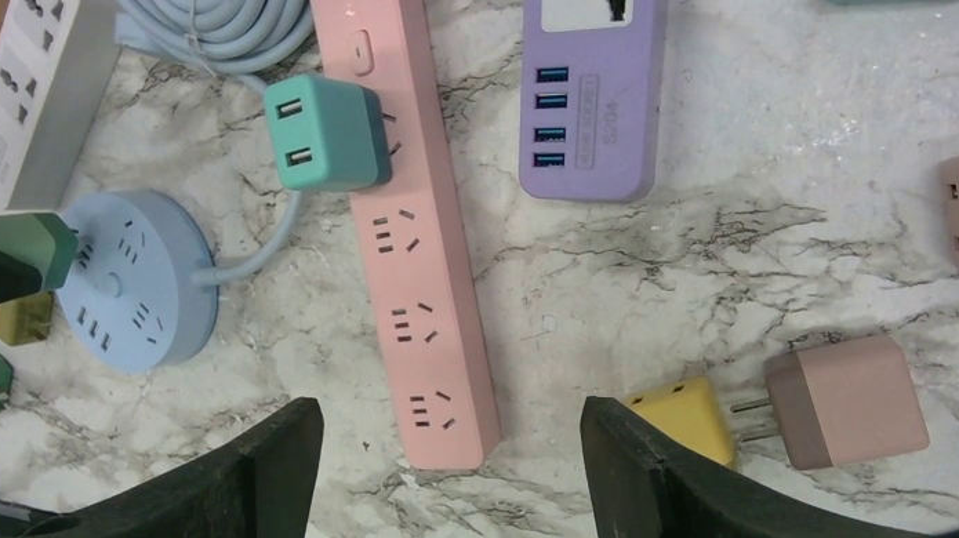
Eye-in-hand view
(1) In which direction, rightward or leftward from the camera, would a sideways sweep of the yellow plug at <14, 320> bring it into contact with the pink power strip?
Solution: Rightward
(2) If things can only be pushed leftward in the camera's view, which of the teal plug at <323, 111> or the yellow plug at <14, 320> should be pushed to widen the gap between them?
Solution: The yellow plug
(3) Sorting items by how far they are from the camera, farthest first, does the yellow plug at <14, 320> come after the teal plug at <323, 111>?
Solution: No
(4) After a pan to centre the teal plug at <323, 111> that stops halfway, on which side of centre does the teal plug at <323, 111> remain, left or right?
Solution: Left
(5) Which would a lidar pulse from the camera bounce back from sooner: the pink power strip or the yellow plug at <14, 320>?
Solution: The pink power strip
